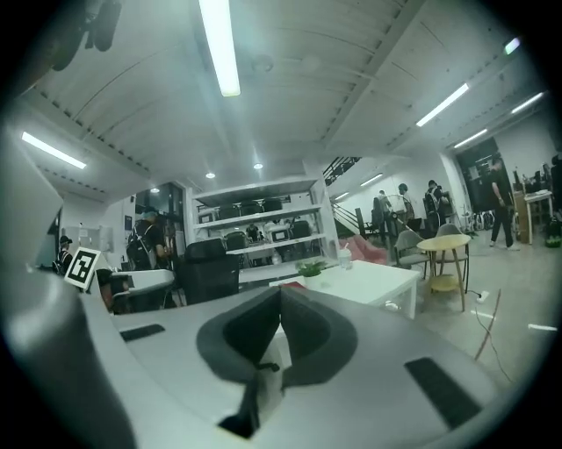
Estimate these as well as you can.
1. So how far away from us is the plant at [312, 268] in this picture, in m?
The depth is 0.695 m.
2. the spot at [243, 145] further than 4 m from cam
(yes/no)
No
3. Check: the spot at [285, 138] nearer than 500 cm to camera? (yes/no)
Yes
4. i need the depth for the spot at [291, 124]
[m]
1.952 m from the camera.
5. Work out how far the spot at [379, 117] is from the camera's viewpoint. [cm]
It's about 173.1 cm away.
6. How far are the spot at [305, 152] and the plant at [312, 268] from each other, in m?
2.438 m
